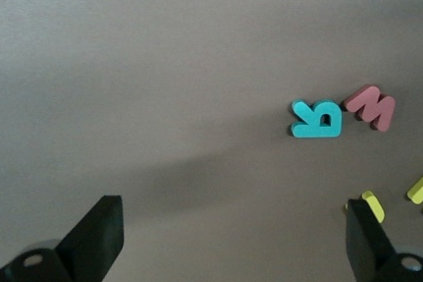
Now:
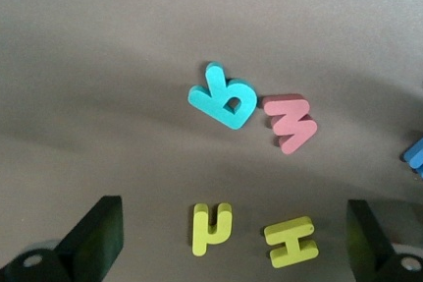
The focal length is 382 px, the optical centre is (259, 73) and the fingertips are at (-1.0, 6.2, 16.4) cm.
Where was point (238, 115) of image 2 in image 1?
[334, 124]
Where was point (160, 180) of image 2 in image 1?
[310, 200]
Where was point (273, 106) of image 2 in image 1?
[353, 104]
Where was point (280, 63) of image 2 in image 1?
[338, 72]
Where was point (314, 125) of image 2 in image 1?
[391, 98]
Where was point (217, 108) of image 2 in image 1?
[317, 129]
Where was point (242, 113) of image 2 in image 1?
[335, 121]
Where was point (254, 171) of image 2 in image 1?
[371, 156]
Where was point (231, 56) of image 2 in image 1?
[302, 89]
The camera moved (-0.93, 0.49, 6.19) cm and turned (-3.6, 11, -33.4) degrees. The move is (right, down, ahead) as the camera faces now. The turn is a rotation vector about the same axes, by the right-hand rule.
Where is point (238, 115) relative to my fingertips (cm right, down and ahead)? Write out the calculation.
In image 1: (334, 124)
Lens distortion: small
Corrected for the turn = (334, 124) rotated by (3.6, -11, 33.4) degrees = (231, 112)
Disparity in x = 231 − 238 = -7 px, too small to triangulate
Depth ≈ 20.9 cm
Right of the camera = (x − centre x) × depth ÷ focal length = (238 − 259) × 20.9 ÷ 382 = -1.1 cm
Down from the camera = (y − centre y) × depth ÷ focal length = (115 − 73) × 20.9 ÷ 382 = 2.3 cm
From the fingertips = (right, down, depth) − fingertips = (-1.1, 2.3, 20.9) − (-1.0, 6.2, 16.4) = (-0.1, -3.9, 4.5) cm
Between the fingers? no
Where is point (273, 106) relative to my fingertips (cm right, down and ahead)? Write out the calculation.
In image 1: (353, 104)
Lens distortion: small
Corrected for the turn = (353, 104) rotated by (3.6, -11, 33.4) degrees = (257, 106)
Disparity in x = 257 − 273 = -16 px
Pixels from centre = 257 − 259 = -2 px
Depth = (focal length × move right − pixels from centre × move ahead) ÷ disparity = (382 × (-0.93) − (-2) × 6.19) ÷ (-16) = (-355.26 − (-12.38)) ÷ (-16) = -342.88 ÷ (-16) = 21.4 cm
Right of the camera = (x − centre x) × depth ÷ focal length = (273 − 259) × 21.4 ÷ 382 = 0.8 cm
Down from the camera = (y − centre y) × depth ÷ focal length = (106 − 73) × 21.4 ÷ 382 = 1.8 cm
From the fingertips = (right, down, depth) − fingertips = (0.8, 1.8, 21.4) − (-1.0, 6.2, 16.4) = (1.8, -4.4, 5.0) cm
Between the fingers? no
